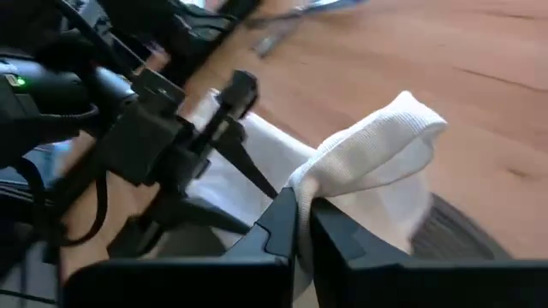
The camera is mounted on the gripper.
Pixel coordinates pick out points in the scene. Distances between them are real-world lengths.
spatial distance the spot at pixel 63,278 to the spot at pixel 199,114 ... 30.7 centimeters.
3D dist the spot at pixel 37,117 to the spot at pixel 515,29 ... 37.8 centimeters.
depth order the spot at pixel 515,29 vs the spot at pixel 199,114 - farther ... The spot at pixel 199,114.
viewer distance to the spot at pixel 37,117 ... 17.5 centimeters.
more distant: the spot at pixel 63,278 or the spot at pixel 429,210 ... The spot at pixel 63,278.
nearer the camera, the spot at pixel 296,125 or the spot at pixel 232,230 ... The spot at pixel 232,230.
